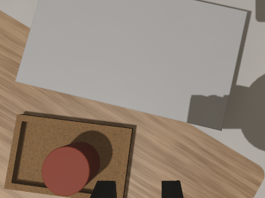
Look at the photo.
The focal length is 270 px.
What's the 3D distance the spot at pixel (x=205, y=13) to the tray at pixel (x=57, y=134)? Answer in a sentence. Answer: The tray at pixel (x=57, y=134) lies at a distance from the spot at pixel (x=205, y=13) of about 8.0 in.
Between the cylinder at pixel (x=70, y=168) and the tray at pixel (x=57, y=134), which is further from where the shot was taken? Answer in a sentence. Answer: Depth comparison of the tray at pixel (x=57, y=134) and the cylinder at pixel (x=70, y=168): the farther is the tray.
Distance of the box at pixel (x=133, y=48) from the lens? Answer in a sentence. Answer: The box at pixel (x=133, y=48) appears at a camera distance of 10.5 in.
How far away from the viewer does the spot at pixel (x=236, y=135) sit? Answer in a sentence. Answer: The camera sees the spot at pixel (x=236, y=135) at a depth of 11.3 in.
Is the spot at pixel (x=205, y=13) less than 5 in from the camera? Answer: no
